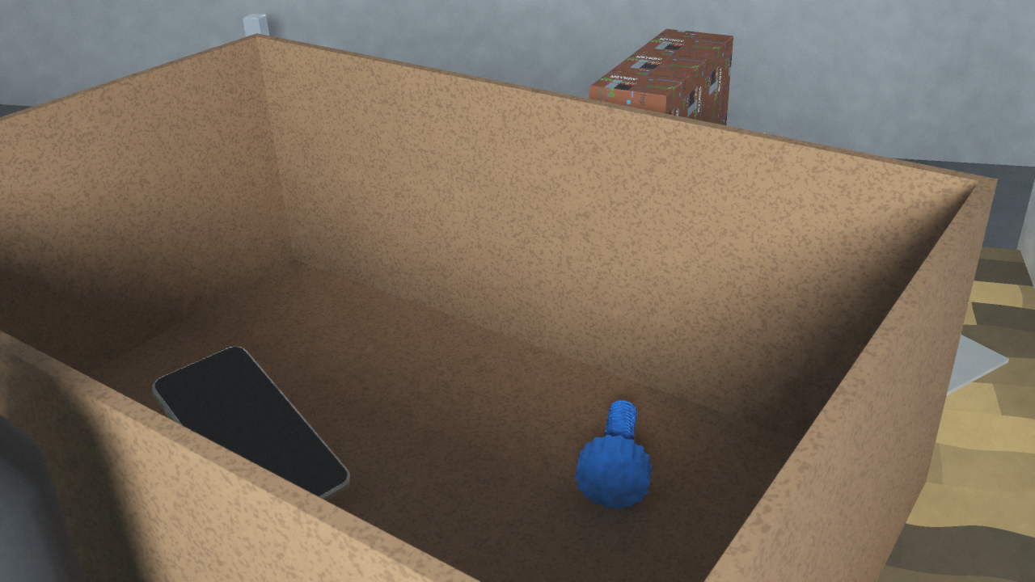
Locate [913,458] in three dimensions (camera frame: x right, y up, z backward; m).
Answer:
(0.230, -0.097, -0.567)

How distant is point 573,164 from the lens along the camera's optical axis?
698 millimetres

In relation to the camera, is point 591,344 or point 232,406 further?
point 591,344

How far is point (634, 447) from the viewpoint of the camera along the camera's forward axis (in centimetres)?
62.2

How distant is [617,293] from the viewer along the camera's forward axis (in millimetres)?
728

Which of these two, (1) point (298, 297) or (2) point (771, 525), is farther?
(1) point (298, 297)

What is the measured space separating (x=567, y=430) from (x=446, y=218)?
0.678ft

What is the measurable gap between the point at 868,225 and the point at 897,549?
20.1cm

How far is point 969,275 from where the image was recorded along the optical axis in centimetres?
55.4

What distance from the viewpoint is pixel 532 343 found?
0.804 m

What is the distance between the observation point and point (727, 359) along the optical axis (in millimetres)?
695

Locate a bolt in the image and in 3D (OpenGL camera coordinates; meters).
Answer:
(614, 462), at (0.061, -0.108, -0.616)

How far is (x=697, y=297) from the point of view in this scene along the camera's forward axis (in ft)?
2.253

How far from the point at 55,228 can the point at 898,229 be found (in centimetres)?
59.1

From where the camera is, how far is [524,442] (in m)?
0.697

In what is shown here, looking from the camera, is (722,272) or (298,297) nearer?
(722,272)

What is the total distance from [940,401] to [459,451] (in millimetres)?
318

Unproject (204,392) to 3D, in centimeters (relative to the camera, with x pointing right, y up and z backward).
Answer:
(-21.3, -6.9, -66.3)
